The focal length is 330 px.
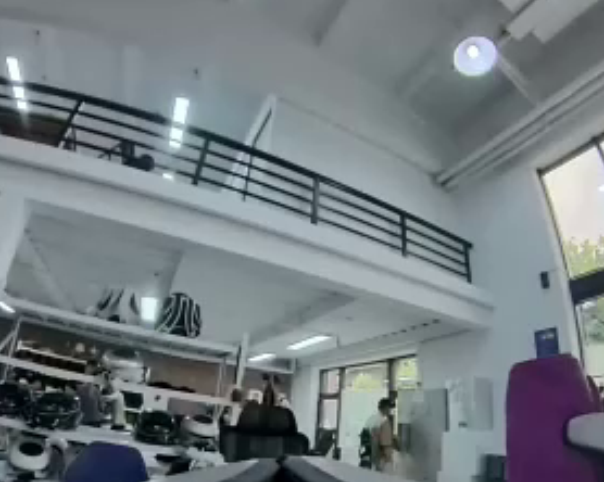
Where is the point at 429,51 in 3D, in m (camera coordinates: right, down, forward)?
(1.820, -2.758, 4.383)

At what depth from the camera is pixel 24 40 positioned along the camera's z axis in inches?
160.41

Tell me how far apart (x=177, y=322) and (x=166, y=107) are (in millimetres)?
4630

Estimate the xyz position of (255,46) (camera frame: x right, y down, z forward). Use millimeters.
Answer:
(-611, -2731, 4323)

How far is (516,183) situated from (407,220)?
5.807 ft

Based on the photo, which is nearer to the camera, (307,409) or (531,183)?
(531,183)

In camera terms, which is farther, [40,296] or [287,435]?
[40,296]

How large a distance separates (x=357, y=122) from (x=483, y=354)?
11.616 feet

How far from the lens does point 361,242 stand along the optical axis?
328.2 centimetres

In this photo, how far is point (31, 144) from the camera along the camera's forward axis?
2170 millimetres

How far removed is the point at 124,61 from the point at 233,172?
3514mm

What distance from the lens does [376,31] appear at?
167.00 inches

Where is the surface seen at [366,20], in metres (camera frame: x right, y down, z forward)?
(0.884, -3.005, 4.130)

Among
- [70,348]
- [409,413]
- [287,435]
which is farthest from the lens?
[70,348]

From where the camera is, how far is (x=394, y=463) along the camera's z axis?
380.7 centimetres

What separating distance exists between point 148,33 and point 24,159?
2.627 metres

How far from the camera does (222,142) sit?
3.318m

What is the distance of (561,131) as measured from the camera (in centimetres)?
392.1

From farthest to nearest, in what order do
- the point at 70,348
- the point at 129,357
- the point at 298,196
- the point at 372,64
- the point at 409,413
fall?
the point at 70,348 > the point at 372,64 > the point at 409,413 > the point at 298,196 > the point at 129,357

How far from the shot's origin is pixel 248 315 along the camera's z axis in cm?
492.1

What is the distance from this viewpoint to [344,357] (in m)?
5.726

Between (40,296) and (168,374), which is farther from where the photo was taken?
(168,374)

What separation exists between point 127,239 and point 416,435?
4282 millimetres
